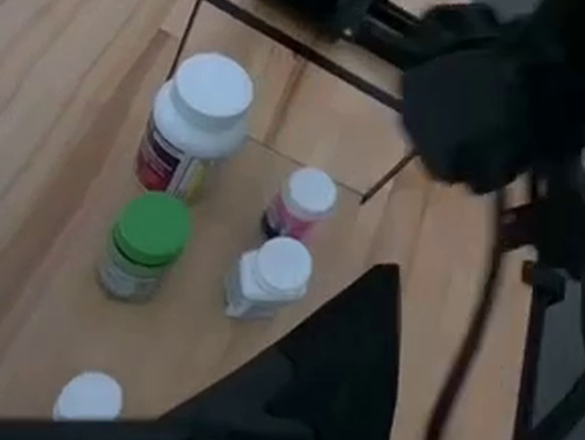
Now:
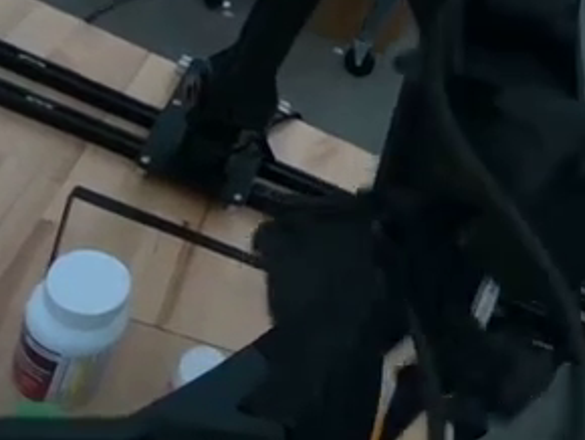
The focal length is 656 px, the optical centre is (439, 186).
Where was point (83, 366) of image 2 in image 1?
[202, 168]
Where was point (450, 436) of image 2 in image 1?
[533, 298]
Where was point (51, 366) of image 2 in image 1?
[174, 162]
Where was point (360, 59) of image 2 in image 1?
out of view
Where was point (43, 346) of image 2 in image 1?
[168, 141]
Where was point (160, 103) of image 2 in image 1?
out of view
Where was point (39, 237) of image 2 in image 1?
[156, 47]
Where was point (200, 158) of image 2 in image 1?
out of view
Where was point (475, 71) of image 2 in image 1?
moved
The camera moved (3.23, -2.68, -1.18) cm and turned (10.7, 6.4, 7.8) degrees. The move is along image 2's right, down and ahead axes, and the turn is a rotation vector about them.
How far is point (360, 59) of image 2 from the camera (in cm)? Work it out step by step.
Same point in image 1: out of view, so can't triangulate
Estimated depth ≈ 278.9 cm
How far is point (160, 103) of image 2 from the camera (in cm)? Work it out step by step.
Same point in image 1: out of view, so can't triangulate
Estimated depth ≈ 80.3 cm
